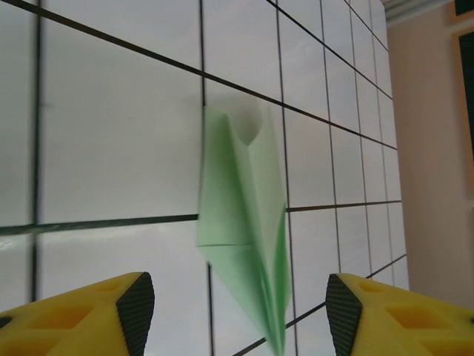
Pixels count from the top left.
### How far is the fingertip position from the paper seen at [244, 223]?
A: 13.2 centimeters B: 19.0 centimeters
A

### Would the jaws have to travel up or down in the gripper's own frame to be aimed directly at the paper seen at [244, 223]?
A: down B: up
A

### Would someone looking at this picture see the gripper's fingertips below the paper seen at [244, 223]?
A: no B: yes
B

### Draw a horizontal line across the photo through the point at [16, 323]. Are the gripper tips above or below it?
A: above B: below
A

